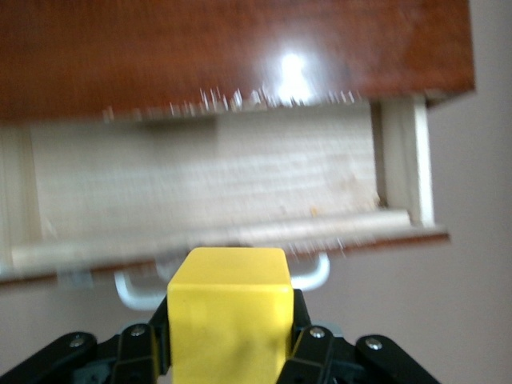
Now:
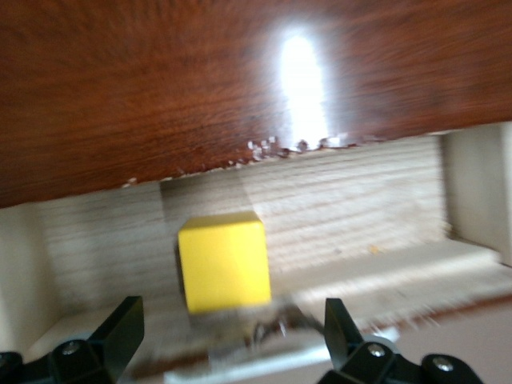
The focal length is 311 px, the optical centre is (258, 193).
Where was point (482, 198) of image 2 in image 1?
[401, 170]
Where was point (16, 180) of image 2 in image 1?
[20, 94]
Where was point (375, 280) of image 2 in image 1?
[305, 225]
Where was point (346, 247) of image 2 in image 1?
[290, 207]
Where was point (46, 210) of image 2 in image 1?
[39, 148]
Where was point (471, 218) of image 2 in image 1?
[394, 188]
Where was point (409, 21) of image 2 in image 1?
[326, 10]
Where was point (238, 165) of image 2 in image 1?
[188, 100]
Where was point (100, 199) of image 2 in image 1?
[85, 143]
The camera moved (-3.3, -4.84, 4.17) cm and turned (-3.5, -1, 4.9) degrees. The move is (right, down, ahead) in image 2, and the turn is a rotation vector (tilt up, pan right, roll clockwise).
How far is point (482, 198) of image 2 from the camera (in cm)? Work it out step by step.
Same point in image 1: (401, 170)
Lens distortion: small
Corrected for the turn = (401, 170) rotated by (3.5, 1, -4.9) degrees = (405, 138)
Shift in x = 405 - 482 = -77 px
Pixels from centre = 405 - 258 = 147 px
Depth = (focal length × move right - pixels from centre × move ahead) / shift = (311 × (-3.3) - 147 × 4.17) / (-77) = (-1026.3 - 612.99) / (-77) = -1639.29 / (-77) = 21.3 cm
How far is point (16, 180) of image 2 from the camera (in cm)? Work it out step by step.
Same point in image 1: (20, 94)
Lens distortion: small
Corrected for the turn = (20, 94) rotated by (3.5, 1, -4.9) degrees = (16, 95)
Shift in y = 95 - 180 = -85 px
Pixels from centre = 95 - 193 = -98 px
Depth = (focal length × move down - pixels from centre × move ahead) / shift = (311 × (-4.84) - (-98) × 4.17) / (-85) = (-1505.24 - (-408.66)) / (-85) = -1096.58 / (-85) = 12.9 cm
